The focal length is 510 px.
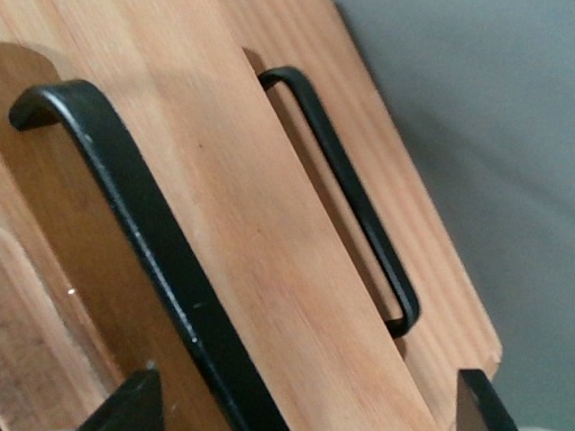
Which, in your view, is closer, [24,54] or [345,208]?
[24,54]

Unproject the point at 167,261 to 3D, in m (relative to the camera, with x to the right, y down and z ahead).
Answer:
(-0.031, 0.012, 0.138)

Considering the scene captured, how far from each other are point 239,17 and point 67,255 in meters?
0.185

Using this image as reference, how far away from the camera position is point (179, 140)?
0.627ft

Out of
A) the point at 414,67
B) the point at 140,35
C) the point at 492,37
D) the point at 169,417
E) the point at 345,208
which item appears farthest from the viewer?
the point at 414,67

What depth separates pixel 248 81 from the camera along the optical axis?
0.221m

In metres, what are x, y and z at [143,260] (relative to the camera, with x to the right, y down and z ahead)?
(-0.037, 0.012, 0.136)

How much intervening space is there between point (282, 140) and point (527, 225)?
0.213 m

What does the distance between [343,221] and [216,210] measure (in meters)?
0.104

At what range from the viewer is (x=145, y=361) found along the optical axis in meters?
0.160

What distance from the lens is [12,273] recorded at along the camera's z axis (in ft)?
0.481

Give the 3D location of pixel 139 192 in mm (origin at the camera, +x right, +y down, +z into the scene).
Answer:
(-39, -6, 139)

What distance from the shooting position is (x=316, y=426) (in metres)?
0.193

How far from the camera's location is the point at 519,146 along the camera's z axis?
32.6 cm

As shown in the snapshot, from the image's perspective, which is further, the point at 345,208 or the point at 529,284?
the point at 529,284

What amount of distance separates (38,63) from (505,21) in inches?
10.46

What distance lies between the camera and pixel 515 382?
1.304 ft

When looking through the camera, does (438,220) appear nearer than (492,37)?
No

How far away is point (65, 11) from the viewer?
176mm

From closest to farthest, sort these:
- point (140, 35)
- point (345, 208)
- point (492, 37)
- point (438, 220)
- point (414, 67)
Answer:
point (140, 35)
point (345, 208)
point (492, 37)
point (414, 67)
point (438, 220)

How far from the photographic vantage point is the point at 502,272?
0.368m

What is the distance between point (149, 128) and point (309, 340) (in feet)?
0.332

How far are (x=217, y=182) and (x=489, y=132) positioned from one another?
220 millimetres
